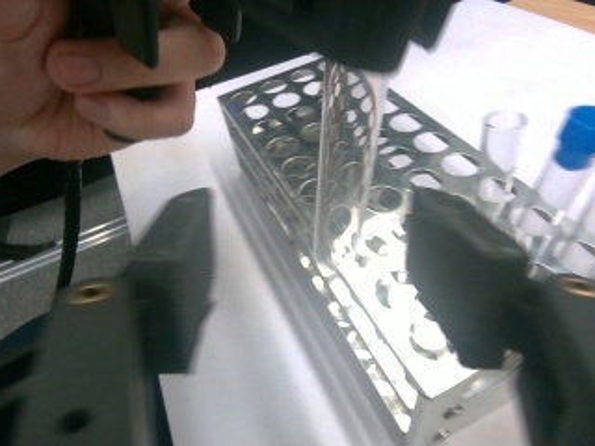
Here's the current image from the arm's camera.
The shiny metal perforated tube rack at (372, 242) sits 18.1 centimeters from the camera.
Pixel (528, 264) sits 7.5 centimeters from the camera.
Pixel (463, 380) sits 13.8 centimeters from the camera.
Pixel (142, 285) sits 7.5 centimeters from the camera.
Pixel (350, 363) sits 21.8 centimeters from the camera.
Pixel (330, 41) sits 7.3 centimeters from the camera.
